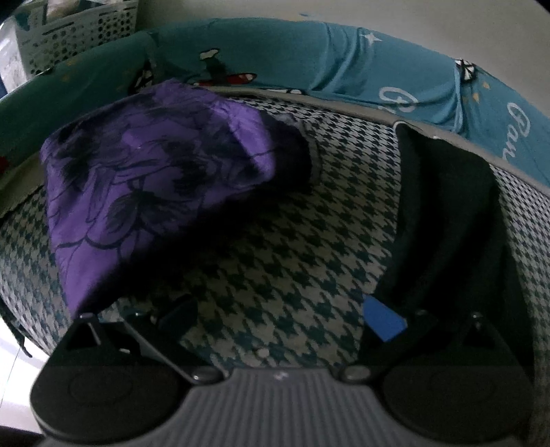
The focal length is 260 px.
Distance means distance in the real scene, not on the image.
1. Could you work out the distance between the spot at [346, 328] and the spot at [195, 281]?
0.125 meters
2. As seen in the photo, which lies farther from the camera: the spot at [320, 98] or the spot at [346, 328]?
the spot at [320, 98]
3. Would you say the spot at [210, 130] or the spot at [159, 410] is farther from the camera?
the spot at [210, 130]
4. Estimate the camera's range to the spot at [462, 235].
0.216 meters
5. Along the viewing direction, how far away is the spot at [195, 281]?
0.196 meters
